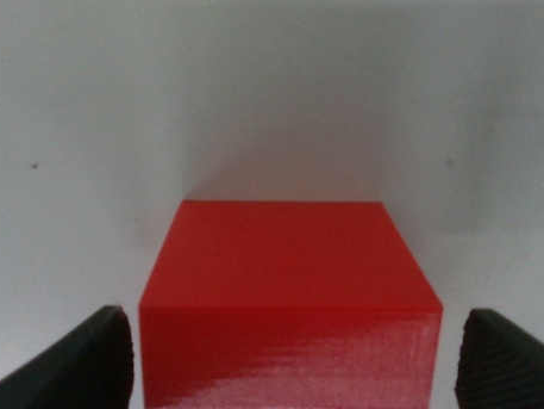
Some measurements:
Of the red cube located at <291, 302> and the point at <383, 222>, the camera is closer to the red cube located at <291, 302>.
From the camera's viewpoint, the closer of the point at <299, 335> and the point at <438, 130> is the point at <299, 335>.
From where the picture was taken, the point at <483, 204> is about 5.6 inches away.
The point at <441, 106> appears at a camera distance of 5.3 inches.
